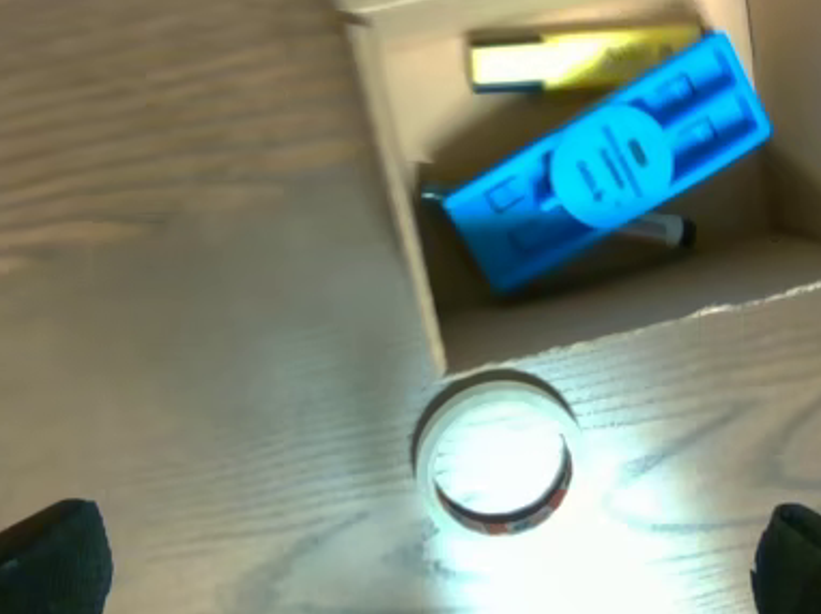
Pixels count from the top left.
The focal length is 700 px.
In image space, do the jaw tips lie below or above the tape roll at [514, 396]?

below

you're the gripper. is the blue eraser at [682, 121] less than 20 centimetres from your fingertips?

nope

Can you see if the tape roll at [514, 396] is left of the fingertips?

nope

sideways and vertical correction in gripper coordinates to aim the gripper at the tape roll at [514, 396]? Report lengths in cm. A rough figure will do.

right by 5; down by 14

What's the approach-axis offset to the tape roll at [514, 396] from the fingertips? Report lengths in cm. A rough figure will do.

23

